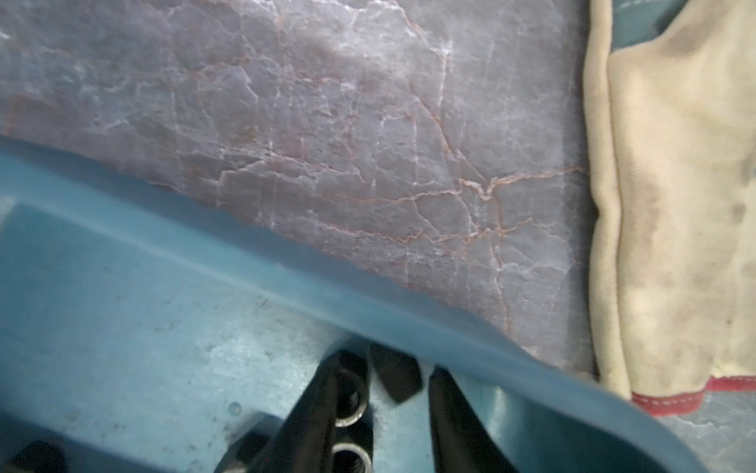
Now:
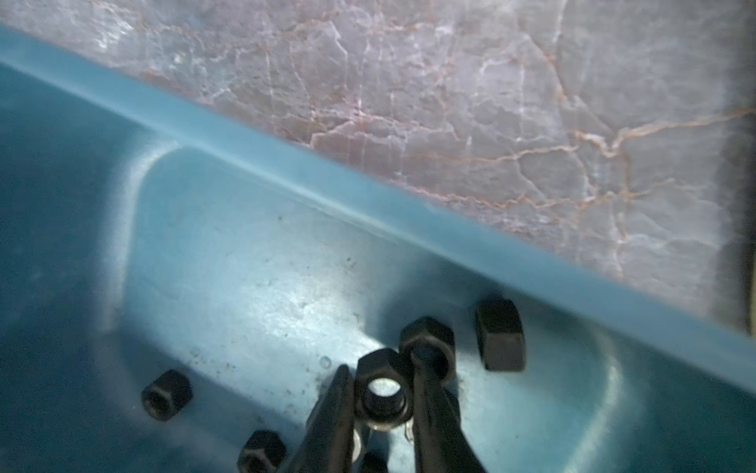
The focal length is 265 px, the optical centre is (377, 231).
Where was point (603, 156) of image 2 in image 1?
[481, 199]
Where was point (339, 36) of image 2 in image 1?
[249, 80]
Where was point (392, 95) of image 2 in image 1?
[302, 138]
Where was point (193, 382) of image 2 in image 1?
[68, 452]
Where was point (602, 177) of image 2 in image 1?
[481, 216]
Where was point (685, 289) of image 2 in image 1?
[548, 307]
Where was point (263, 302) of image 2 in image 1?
[163, 348]
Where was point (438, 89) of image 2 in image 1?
[345, 136]
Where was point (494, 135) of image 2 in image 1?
[394, 179]
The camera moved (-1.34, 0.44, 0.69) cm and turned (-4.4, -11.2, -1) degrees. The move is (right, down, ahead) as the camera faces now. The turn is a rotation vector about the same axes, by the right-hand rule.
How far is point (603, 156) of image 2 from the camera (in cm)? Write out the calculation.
Same point in image 1: (481, 199)
Lens distortion: small
Without the rotation = (481, 199) rotated by (4.4, 11.2, 1) degrees = (549, 176)
Parallax in x = 549 - 603 = -54 px
Pixels from centre = 549 - 377 = 172 px
Depth = (focal length * move right - pixels from centre * move ahead) / parallax = (265 * (-1.34) - 172 * 0.69) / (-54) = (-355.1 - 118.68) / (-54) = -473.78 / (-54) = 8.8 cm
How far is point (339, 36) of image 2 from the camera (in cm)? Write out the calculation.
Same point in image 1: (249, 80)
Lens distortion: small, but non-square pixels can throw off triangulation
Depth ~ 9.3 cm
